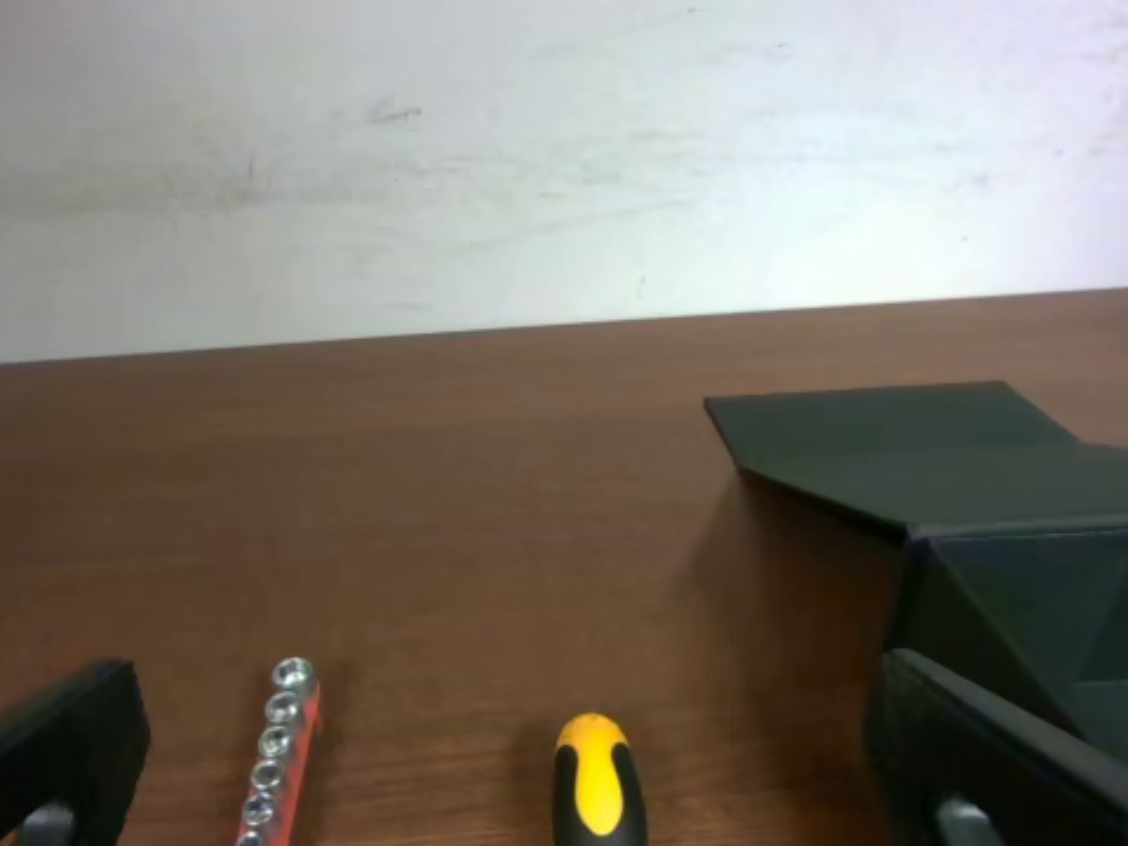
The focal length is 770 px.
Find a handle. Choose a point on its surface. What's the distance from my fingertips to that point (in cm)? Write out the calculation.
Where the fingertips would meet: pixel (502, 695), depth ≈ 9.5 cm
Handle: pixel (598, 797), depth ≈ 23.0 cm
Forward = object depth − fingertip depth = 23.0 − 9.5 = 13.5 cm
Right of the fingertips ≈ 2.8 cm
Down from the fingertips ≈ 7.9 cm
Distance = √(forward² + right² + down²) = √(13.5² + 2.8² + 7.9²) = 15.9 cm
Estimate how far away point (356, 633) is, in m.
0.34
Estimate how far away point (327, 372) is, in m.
0.56
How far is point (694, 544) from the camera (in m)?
0.38
